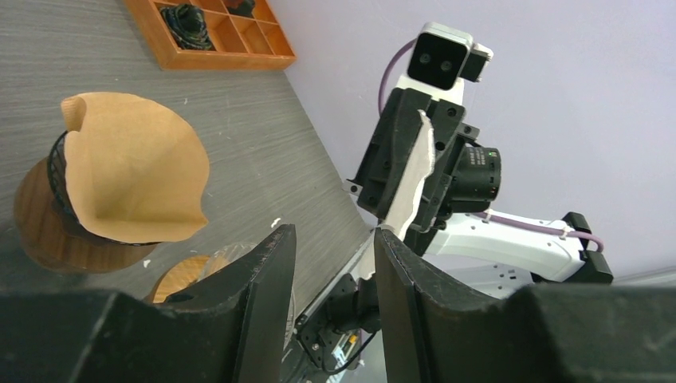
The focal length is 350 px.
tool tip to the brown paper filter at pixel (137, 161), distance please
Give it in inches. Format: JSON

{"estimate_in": 7.6}

